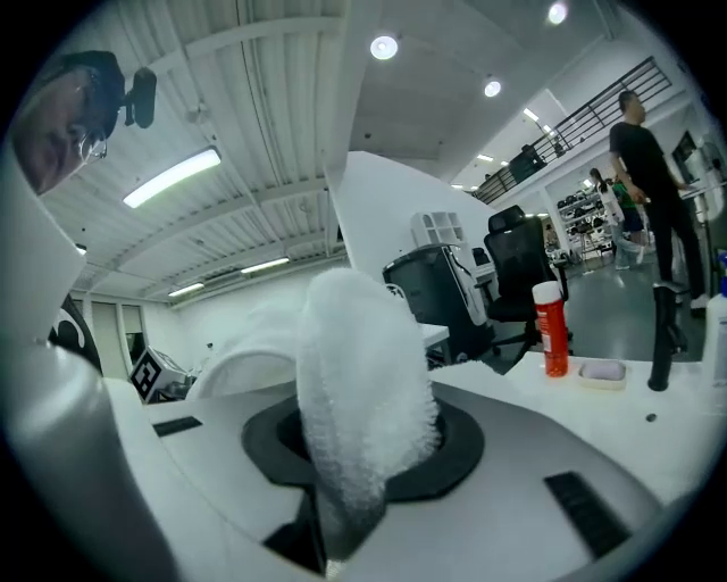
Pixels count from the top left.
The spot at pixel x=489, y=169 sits 178.3 inches from the camera.
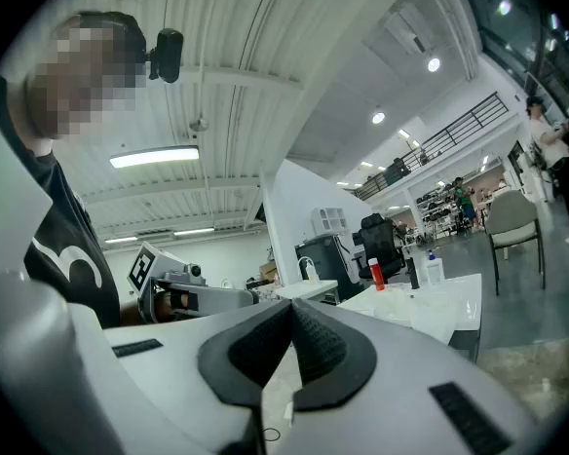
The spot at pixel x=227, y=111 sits 57.0 inches from the camera.
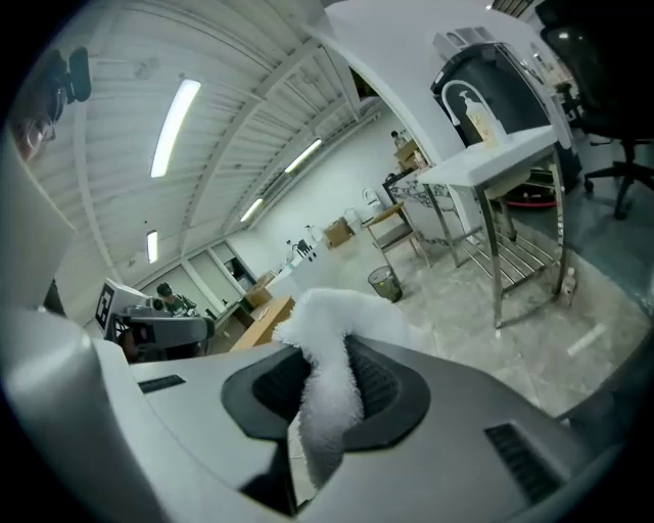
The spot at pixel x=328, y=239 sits 190.9 inches from the camera.
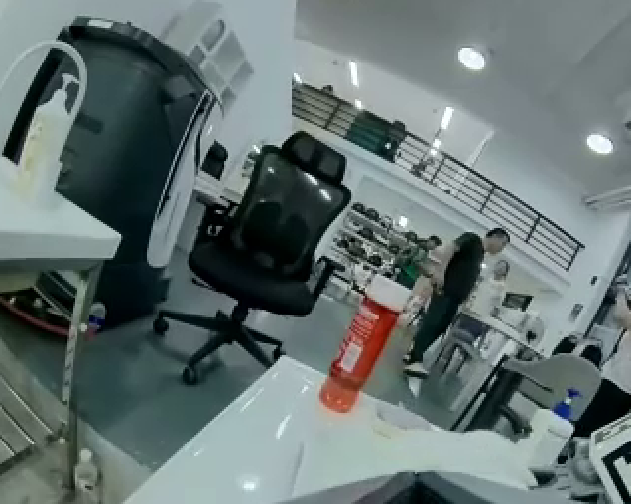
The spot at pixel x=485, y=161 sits 230.7 inches from the camera.
